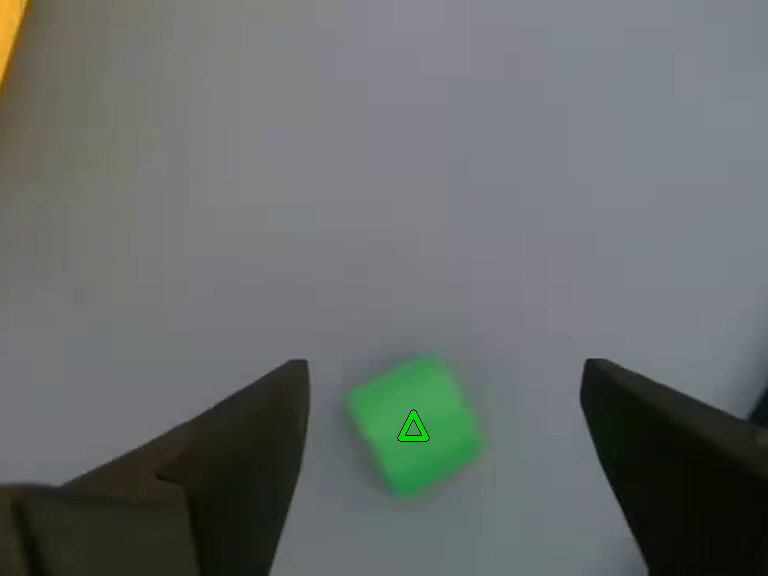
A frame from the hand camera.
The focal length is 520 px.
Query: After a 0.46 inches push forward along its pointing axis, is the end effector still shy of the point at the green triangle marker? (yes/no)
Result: Yes
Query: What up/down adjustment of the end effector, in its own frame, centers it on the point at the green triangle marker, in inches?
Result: Down: 1.2 inches
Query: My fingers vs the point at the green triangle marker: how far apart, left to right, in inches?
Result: Left: 0.2 inches
